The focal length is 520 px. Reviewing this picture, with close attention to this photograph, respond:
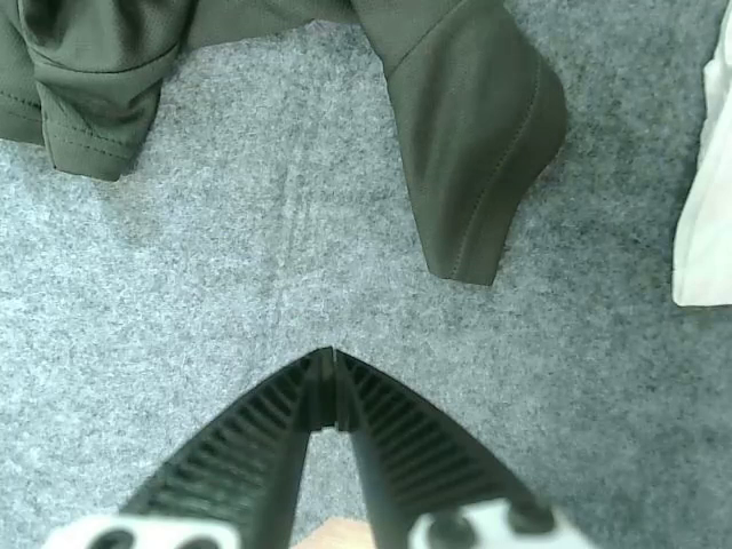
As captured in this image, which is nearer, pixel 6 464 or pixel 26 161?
pixel 26 161

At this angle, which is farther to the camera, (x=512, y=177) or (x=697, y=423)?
(x=697, y=423)

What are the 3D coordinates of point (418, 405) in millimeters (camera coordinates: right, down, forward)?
(11, 27, 109)

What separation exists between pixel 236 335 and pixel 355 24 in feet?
0.478

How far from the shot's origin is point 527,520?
2.96 inches

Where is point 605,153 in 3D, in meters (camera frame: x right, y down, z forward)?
(0.103, -0.052, 0.220)

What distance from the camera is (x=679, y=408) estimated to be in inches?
9.23

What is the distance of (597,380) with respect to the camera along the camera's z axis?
23.5 centimetres

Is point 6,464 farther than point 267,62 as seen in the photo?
Yes

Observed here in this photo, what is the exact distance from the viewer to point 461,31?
0.619 feet

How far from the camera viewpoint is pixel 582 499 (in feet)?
0.794

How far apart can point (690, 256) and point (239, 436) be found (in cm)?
20.1

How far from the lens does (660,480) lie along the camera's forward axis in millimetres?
240

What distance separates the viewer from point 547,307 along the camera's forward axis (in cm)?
23.1

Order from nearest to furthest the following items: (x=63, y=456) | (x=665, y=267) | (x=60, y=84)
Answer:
(x=60, y=84) < (x=665, y=267) < (x=63, y=456)

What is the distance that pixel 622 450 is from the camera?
0.782 ft

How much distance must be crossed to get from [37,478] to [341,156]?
0.715 feet

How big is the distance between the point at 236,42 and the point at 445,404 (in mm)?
184

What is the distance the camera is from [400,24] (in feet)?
0.631

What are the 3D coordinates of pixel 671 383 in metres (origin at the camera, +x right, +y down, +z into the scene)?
(0.139, 0.049, 0.233)

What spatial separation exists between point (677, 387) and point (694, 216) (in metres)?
0.078

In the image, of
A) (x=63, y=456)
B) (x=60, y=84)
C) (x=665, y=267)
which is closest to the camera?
(x=60, y=84)

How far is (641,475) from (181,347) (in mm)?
222
